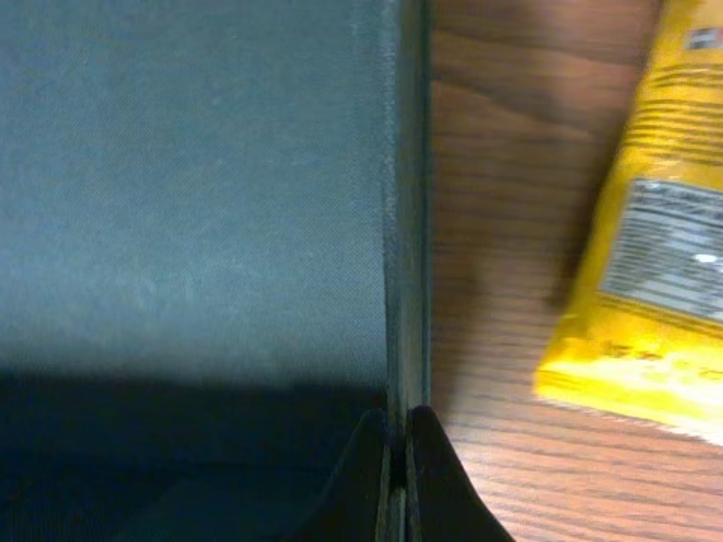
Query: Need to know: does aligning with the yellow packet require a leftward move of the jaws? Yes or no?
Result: no
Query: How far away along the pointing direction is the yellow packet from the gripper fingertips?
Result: approx. 2.4 centimetres
